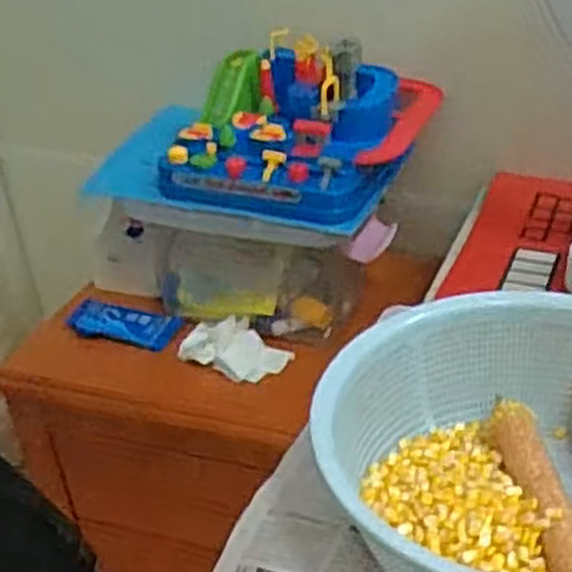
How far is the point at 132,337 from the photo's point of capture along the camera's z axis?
1.009m

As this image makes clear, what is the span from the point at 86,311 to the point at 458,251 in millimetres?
449

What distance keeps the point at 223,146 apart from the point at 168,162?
0.062 meters

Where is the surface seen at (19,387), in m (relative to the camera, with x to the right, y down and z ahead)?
(-0.296, 0.118, 1.000)

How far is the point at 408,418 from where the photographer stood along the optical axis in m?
0.643

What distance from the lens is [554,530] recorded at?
20.25 inches

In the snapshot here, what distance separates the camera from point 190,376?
38.93 inches

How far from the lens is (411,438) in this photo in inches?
25.27

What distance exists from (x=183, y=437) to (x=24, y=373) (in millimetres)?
187

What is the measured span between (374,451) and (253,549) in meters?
0.116

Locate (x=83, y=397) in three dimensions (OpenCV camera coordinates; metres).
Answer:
(-0.224, 0.128, 0.986)

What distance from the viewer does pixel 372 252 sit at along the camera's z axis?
95.9 centimetres

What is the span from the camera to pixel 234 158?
0.937m

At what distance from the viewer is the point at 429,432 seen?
0.649 metres

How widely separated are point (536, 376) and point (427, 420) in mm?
93

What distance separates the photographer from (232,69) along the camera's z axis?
1.032 m

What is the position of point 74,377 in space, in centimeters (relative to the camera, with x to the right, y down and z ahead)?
(-23.4, 10.6, 99.1)
